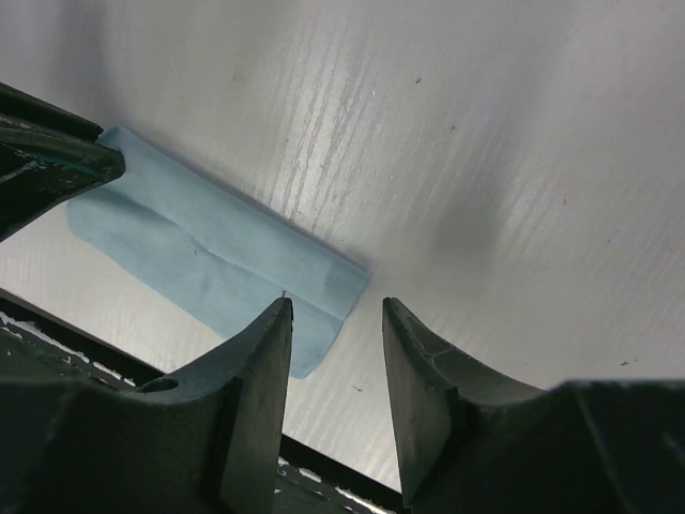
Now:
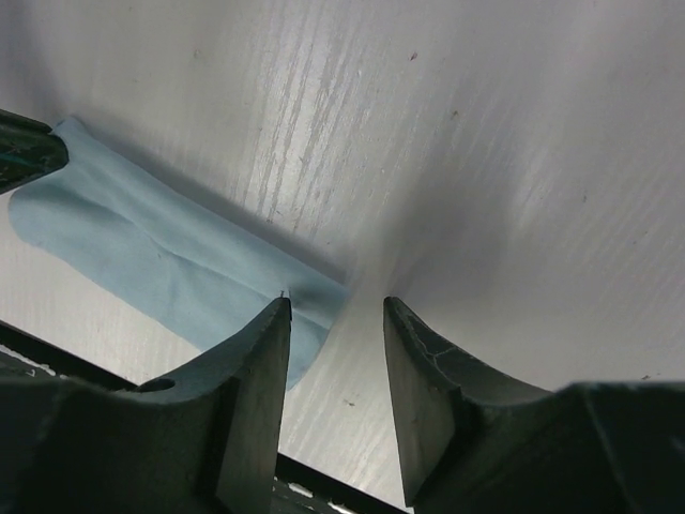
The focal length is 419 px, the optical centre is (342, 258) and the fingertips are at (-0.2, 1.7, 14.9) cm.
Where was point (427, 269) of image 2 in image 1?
[430, 263]
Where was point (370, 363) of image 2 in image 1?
[375, 353]
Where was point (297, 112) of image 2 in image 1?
[318, 126]
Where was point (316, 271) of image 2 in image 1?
[333, 265]
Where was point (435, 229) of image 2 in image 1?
[436, 228]
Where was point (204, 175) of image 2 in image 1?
[237, 179]
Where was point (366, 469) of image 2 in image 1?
[372, 454]
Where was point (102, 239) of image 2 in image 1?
[145, 236]
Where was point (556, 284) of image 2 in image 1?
[541, 276]
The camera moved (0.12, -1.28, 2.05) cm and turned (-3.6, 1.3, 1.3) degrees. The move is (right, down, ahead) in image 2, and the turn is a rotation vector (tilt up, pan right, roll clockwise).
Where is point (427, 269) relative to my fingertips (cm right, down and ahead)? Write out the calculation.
Match in image 1: (430, 263)
Lens distortion: small
Without the rotation = (430, 263) rotated by (3.6, -1.3, -1.3) degrees = (420, 235)
Shift in y = 235 - 269 = -34 px
Pixels from centre = 235 - 258 = -23 px
Depth = (focal length * move down - pixels from centre * move ahead) / shift = (419 * (-1.28) - (-23) * 2.05) / (-34) = (-536.32 - (-47.15)) / (-34) = -489.17 / (-34) = 14.4 cm
Right of the camera = (x - centre x) * depth / focal length = (427 - 342) * 14.4 / 419 = 2.9 cm
Down from the camera = (y - centre y) * depth / focal length = (269 - 258) * 14.4 / 419 = 0.4 cm
Offset = (right, down, depth) - fingertips = (2.9, 0.4, 14.4) - (-0.2, 1.7, 14.9) = (3.1, -1.3, -0.5) cm
Between the fingers? maybe
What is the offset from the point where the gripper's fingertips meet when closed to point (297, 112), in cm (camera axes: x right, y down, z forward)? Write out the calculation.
Match in image 1: (318, 126)
Lens distortion: small
Without the rotation = (318, 126) rotated by (3.6, -1.3, -1.3) degrees = (304, 97)
Shift in y = 97 - 112 = -15 px
Pixels from centre = 97 - 258 = -161 px
Depth = (focal length * move down - pixels from centre * move ahead) / shift = (419 * (-1.28) - (-161) * 2.05) / (-15) = (-536.32 - (-330.05)) / (-15) = -206.27 / (-15) = 13.8 cm
Right of the camera = (x - centre x) * depth / focal length = (297 - 342) * 13.8 / 419 = -1.5 cm
Down from the camera = (y - centre y) * depth / focal length = (112 - 258) * 13.8 / 419 = -4.8 cm
Offset = (right, down, depth) - fingertips = (-1.5, -4.8, 13.8) - (-0.2, 1.7, 14.9) = (-1.3, -6.5, -1.1) cm
Between the fingers? no
